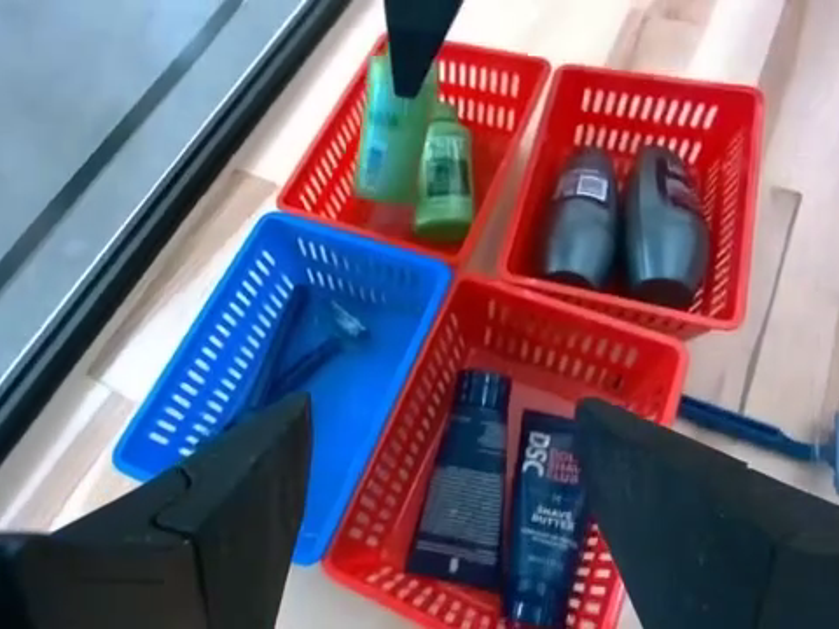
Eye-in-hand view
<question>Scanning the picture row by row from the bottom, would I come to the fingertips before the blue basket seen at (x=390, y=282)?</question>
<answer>yes</answer>
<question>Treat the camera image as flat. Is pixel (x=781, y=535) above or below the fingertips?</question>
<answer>below</answer>
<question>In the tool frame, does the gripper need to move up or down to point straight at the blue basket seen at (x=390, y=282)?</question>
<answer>down</answer>
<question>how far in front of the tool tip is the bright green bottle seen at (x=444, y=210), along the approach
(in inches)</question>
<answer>9.3</answer>
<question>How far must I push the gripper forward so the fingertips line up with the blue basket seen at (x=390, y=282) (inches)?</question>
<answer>7.9</answer>
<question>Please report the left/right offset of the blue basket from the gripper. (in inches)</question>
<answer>left: 0.5</answer>
